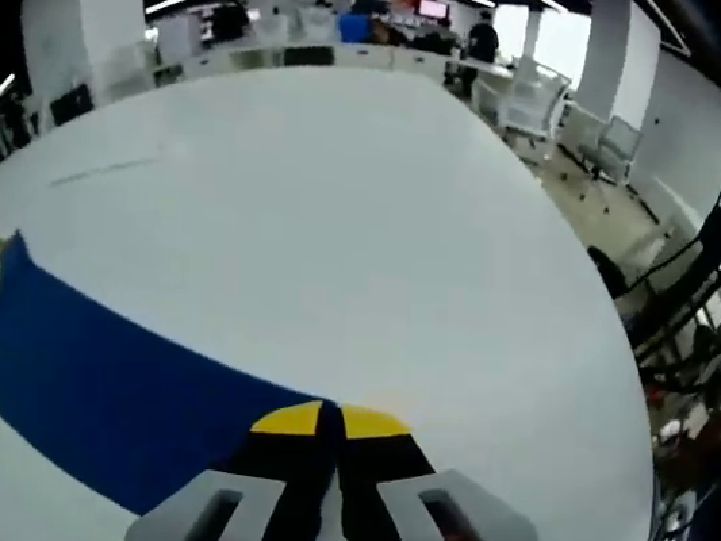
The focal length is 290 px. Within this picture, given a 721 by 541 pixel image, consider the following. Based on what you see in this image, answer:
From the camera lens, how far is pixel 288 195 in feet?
0.74

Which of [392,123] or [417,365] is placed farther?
[392,123]

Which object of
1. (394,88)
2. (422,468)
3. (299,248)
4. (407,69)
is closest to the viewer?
(422,468)

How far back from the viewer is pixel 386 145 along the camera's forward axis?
306 millimetres

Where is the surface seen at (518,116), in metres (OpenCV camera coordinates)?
(1.023, -0.964, 1.427)

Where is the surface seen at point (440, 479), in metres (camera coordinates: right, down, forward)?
(0.023, 0.056, 0.060)

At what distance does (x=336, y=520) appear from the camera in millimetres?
83

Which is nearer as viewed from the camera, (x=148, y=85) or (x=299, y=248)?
(x=299, y=248)

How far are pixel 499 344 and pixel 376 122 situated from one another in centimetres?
32.4

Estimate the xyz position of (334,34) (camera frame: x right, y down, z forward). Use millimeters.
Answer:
(-132, -1754, 1592)

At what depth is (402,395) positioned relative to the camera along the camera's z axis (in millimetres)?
127

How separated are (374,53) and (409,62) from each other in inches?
10.11

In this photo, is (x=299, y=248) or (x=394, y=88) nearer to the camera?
(x=299, y=248)

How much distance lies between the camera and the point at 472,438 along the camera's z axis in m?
0.11

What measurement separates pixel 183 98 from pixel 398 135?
527mm

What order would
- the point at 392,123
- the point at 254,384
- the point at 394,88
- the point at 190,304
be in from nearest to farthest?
the point at 254,384 → the point at 190,304 → the point at 392,123 → the point at 394,88

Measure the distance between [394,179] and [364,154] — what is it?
5.4cm

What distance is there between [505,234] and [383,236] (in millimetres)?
107

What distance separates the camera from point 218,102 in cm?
42.7

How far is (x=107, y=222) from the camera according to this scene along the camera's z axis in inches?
7.51

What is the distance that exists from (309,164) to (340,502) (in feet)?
0.87

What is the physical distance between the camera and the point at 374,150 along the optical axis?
0.29 meters

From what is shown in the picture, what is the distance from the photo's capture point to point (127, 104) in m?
0.54
